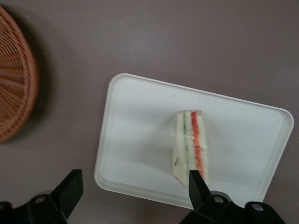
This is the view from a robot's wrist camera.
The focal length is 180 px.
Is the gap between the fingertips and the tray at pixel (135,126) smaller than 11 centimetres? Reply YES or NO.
NO
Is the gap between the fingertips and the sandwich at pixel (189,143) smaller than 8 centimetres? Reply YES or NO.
NO
